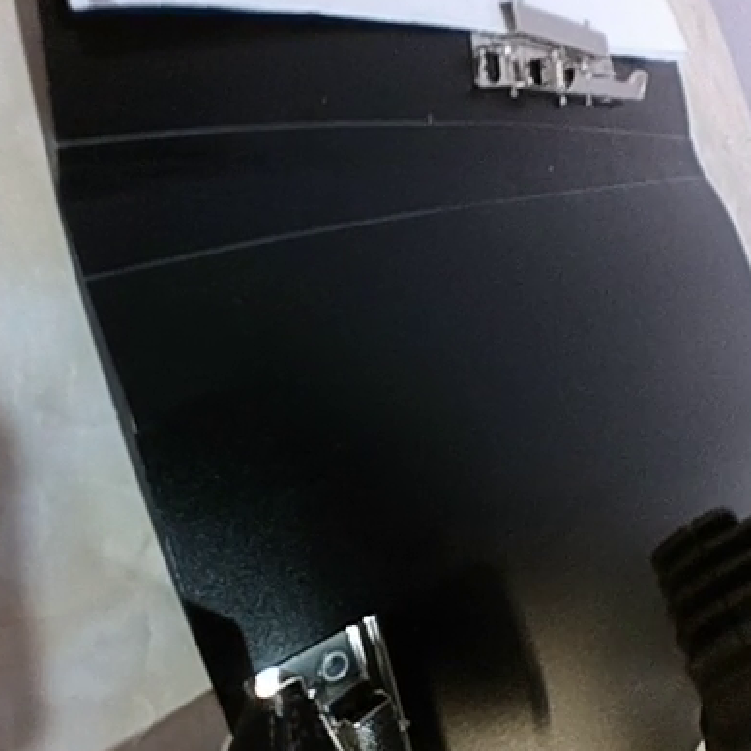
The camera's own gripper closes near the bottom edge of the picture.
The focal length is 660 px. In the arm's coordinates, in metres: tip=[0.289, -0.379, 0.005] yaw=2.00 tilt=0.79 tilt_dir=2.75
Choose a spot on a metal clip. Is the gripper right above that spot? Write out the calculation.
Metal clip: at (548, 53)
Going straight down, the gripper lands at: (249, 710)
Gap right in the picture ≈ 0.105 m
Gap up in the picture ≈ 0.161 m
Picture right, in the arm's axes = (cos(yaw), sin(yaw)) = (cos(2.00), sin(2.00)) = (-0.416, 0.909)
Picture up, in the arm's axes = (-sin(yaw), cos(yaw)) = (-0.909, -0.416)
Move = gap right * picture right + gap up * picture up = 0.105 * (-0.416, 0.909) + 0.161 * (-0.909, -0.416) = (-0.190, 0.028) m
Goal = tip + move = (0.289, -0.379) + (-0.190, 0.028) = (0.099, -0.351) m
Distance to move = sqrt((-0.190)^2 + 0.028^2) = 0.192 m
Lined up (within 0.02 m)? 0.192 >= 0.02, so no
